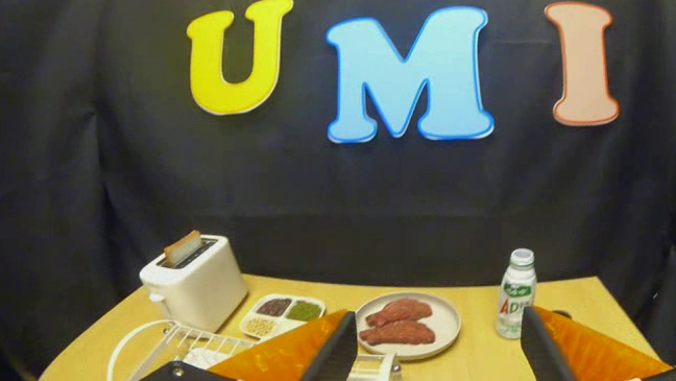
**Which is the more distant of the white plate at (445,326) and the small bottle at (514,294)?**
white plate

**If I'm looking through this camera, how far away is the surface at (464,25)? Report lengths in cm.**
56.3

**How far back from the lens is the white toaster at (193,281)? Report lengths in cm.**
57.4

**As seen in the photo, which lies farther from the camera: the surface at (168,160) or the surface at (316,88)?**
surface at (168,160)

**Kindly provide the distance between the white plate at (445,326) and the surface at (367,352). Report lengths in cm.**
15.1

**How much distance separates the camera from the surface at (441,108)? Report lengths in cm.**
61.9

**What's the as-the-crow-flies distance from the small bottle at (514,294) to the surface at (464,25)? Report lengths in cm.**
57.4

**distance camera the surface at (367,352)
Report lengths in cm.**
52.5

